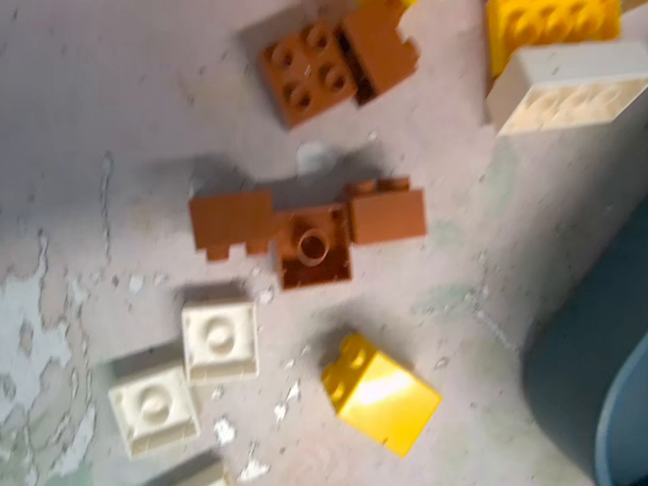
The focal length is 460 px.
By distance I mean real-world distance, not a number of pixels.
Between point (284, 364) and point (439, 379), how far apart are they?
82mm

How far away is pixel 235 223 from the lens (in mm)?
179

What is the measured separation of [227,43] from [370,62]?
64mm

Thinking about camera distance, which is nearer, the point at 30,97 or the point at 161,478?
the point at 30,97

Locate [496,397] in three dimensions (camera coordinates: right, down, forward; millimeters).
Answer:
(93, 78, 248)

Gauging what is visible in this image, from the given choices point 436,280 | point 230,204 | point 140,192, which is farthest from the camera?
point 436,280

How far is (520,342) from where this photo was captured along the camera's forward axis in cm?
24.7

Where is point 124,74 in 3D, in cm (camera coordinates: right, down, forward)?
(-8.3, -6.5, 19.2)

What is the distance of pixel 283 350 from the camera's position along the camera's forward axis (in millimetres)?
222

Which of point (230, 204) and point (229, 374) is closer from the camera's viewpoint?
point (230, 204)

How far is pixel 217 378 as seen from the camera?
0.203 meters

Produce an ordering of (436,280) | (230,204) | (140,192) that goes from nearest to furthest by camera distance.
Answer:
1. (230,204)
2. (140,192)
3. (436,280)

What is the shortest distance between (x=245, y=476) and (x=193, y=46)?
0.188 meters

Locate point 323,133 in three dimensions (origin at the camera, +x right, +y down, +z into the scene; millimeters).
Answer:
(-1, -47, 213)

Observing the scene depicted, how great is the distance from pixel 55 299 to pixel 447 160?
0.188 meters

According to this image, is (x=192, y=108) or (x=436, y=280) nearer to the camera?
(x=192, y=108)

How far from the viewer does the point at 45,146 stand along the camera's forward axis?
19.0cm

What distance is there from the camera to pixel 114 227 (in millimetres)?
199

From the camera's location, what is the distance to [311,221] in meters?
0.205

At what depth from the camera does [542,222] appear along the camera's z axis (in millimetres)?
241

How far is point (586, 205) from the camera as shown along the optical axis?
0.246 metres

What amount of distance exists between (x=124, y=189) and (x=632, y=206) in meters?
0.260

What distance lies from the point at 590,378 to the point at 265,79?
0.609 feet
